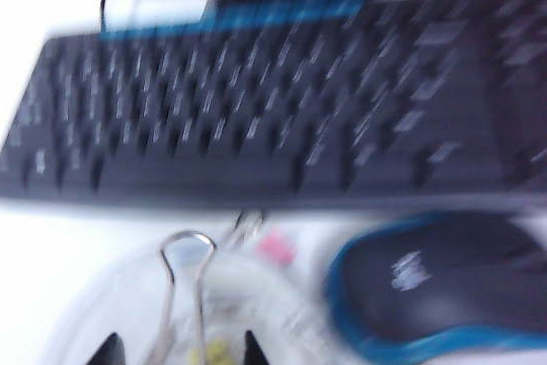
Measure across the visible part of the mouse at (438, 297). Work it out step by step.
True size ≈ 5.5 cm
Opposite edges: (428, 214), (446, 352)
Size in the image = √((446 - 428)² + (352 - 214)²) = 139 px
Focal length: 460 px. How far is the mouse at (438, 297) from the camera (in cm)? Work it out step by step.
Distance = focal length × true size / size in the image = 460 × 5.5 / 139 = 18.2 cm
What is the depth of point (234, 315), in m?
0.22
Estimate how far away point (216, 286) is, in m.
0.23
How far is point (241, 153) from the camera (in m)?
0.25
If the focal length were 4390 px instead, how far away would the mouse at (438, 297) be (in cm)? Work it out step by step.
Distance = focal length × true size / size in the image = 4390 × 5.5 / 139 = 173.7 cm
